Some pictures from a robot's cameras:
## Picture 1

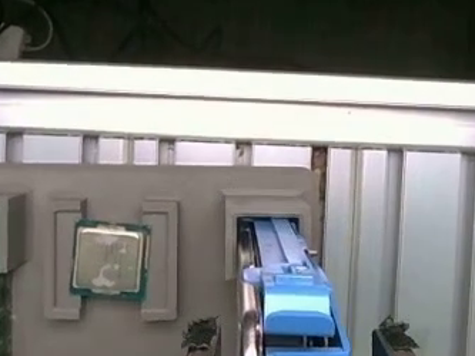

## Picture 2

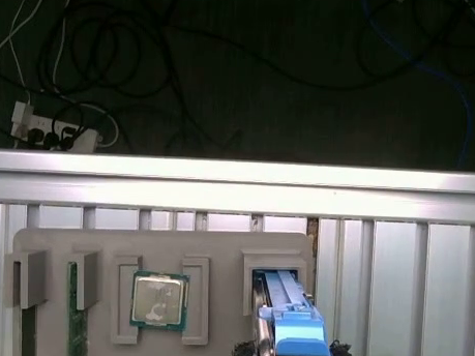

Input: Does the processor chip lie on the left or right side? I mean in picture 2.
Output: left
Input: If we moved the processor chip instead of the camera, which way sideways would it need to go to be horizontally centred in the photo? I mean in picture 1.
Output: right
